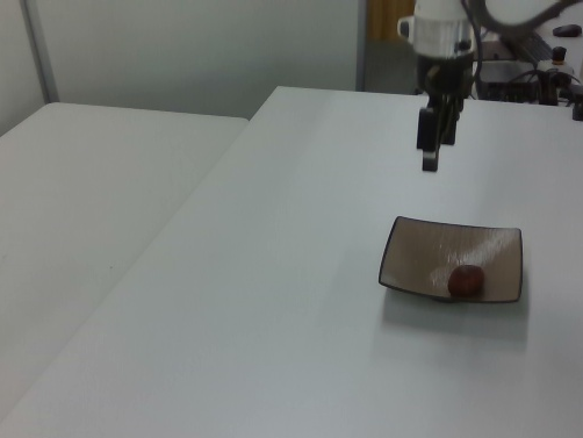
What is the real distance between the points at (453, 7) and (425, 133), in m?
0.166
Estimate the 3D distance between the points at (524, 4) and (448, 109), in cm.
22.5
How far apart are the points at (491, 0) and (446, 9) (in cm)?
11.2
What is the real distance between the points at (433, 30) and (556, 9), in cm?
16.8
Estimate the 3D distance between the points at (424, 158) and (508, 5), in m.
0.268
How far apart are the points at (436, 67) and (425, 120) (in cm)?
7.1
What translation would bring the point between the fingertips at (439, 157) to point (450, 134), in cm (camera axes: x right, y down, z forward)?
2.1, -3.9, 1.7
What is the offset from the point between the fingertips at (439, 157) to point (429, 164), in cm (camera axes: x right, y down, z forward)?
-2.9, 1.8, -4.8
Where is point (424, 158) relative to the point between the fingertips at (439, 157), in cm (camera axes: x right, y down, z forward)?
-3.6, 1.0, -5.0
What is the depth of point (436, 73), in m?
0.971
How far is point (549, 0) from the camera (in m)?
0.792
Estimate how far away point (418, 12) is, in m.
0.942
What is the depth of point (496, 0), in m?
0.804
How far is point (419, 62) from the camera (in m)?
0.987
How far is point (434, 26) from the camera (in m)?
0.929
